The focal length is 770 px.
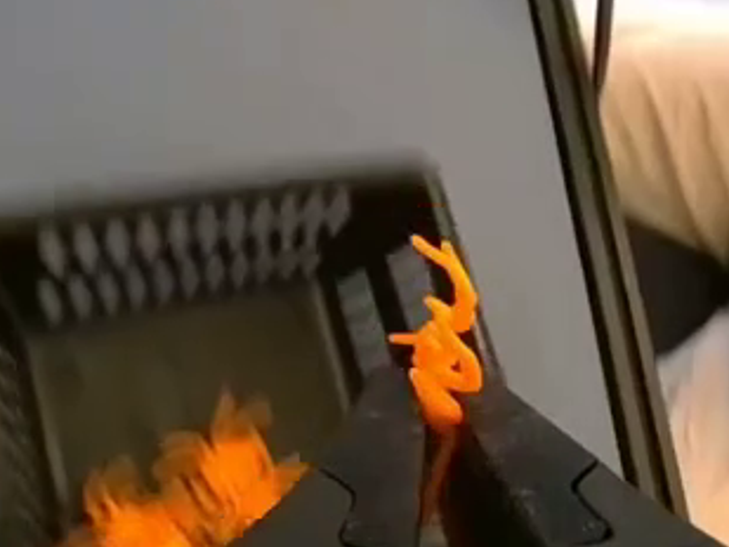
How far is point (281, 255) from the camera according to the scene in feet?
0.655

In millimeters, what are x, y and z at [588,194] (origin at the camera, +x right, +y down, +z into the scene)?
(82, -29, 285)

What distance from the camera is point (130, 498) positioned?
0.594 ft

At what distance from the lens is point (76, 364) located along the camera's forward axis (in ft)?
0.617

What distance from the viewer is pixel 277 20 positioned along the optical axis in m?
0.248

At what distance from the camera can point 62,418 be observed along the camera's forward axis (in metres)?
0.183

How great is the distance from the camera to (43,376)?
184 mm

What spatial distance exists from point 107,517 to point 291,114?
0.130 metres

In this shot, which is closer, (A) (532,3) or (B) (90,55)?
(B) (90,55)

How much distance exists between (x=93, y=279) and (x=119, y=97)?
0.224ft

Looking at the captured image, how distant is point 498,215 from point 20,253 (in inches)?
6.41

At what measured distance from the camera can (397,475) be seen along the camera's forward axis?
2.81 inches

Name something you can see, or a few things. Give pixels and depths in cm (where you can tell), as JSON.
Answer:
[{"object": "black mesh tray", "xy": [15, 371]}, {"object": "orange spider trinket", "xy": [442, 340], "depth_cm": 10.5}]

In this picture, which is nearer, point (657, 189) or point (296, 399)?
point (296, 399)

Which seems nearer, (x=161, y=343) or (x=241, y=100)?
(x=161, y=343)

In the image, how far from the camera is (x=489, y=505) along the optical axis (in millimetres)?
71

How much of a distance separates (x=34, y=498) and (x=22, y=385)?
32mm

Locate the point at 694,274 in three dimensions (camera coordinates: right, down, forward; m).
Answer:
(0.320, 0.001, 0.758)
